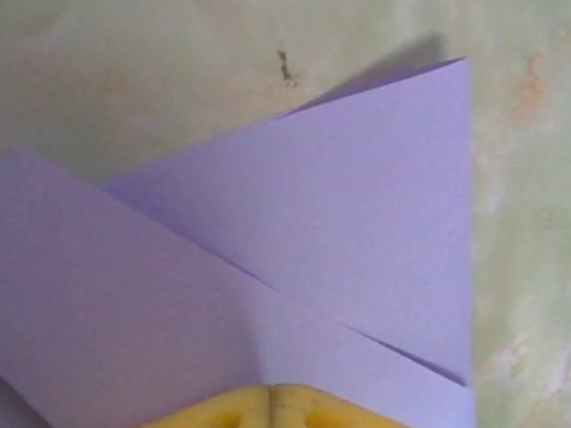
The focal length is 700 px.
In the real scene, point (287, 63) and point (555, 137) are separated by 8 centimeters, point to point.
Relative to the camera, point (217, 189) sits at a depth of 8 centimeters.
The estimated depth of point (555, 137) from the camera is 15 centimeters.
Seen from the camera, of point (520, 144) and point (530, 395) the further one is point (530, 395).
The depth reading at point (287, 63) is 9 centimeters.
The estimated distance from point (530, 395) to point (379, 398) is 6 centimeters.
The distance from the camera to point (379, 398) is 12 centimeters.
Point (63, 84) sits 7 centimeters from the camera.
